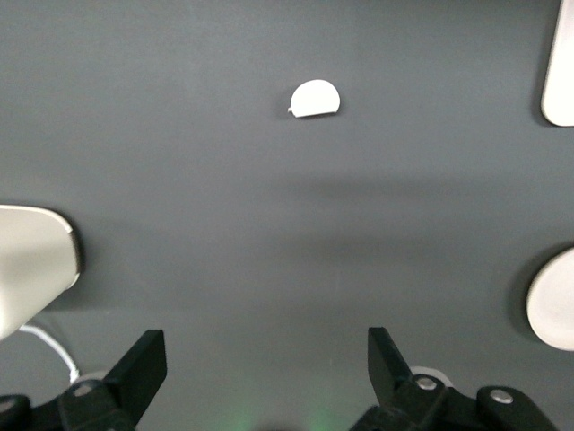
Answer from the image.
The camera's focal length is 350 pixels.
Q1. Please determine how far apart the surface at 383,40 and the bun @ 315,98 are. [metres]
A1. 0.115 m

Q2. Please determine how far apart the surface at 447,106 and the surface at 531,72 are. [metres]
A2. 0.116 m

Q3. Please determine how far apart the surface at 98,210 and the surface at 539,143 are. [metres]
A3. 0.655 m

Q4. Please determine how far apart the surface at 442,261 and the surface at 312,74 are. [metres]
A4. 0.348 m

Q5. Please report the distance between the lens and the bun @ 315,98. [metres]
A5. 0.456 m

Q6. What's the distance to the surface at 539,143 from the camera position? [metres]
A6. 0.494 m

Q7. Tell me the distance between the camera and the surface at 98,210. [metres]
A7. 0.522 m

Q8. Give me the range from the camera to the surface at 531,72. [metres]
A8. 0.463 m

